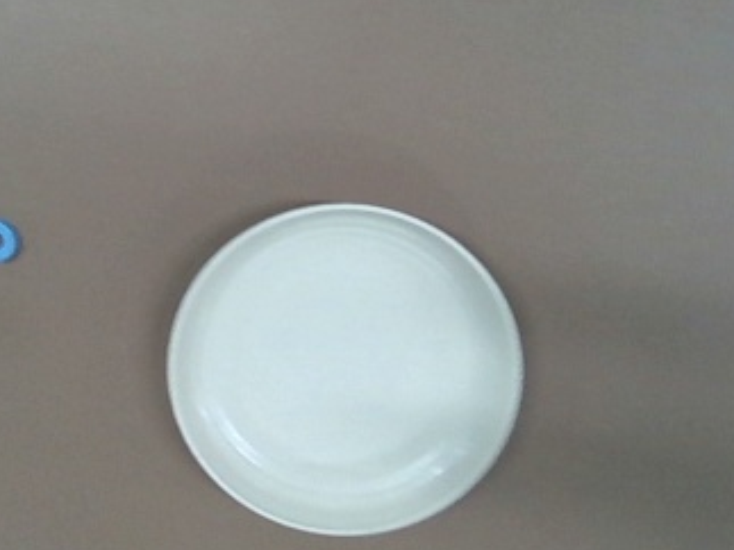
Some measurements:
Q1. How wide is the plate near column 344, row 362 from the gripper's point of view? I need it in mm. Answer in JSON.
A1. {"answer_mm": 200}

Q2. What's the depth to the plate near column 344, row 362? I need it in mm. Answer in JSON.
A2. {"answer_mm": 516}

